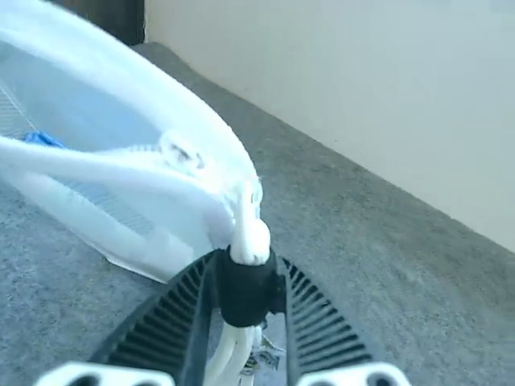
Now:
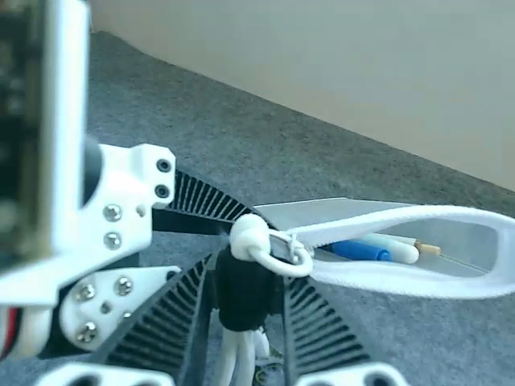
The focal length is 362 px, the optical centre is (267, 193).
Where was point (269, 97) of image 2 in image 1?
[329, 144]
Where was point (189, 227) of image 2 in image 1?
moved
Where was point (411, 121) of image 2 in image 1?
[501, 205]
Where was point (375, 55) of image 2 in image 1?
[470, 123]
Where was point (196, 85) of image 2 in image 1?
[249, 118]
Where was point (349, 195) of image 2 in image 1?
[418, 293]
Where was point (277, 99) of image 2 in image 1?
[337, 147]
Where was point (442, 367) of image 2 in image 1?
out of view
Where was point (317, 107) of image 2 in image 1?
[384, 165]
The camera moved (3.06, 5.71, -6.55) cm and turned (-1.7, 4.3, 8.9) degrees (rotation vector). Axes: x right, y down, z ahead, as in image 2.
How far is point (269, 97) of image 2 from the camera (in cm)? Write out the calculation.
Same point in image 1: (329, 144)
Lens distortion: small
With the camera's turn undone = (329, 144) rotated by (1.7, -4.3, -8.9) degrees = (293, 127)
Parallax in y = 127 - 97 = 30 px
Pixels from centre = 127 - 193 = -66 px
Depth = (focal length * move down - pixels from centre * move ahead) / parallax = (362 * 5.71 - (-66) * (-6.55)) / 30 = (2067.02 - 432.3) / 30 = 1634.72 / 30 = 54.5 cm
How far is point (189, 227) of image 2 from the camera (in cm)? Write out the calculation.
Same point in image 1: it moved, so can't triangulate
Depth ≈ 15.5 cm
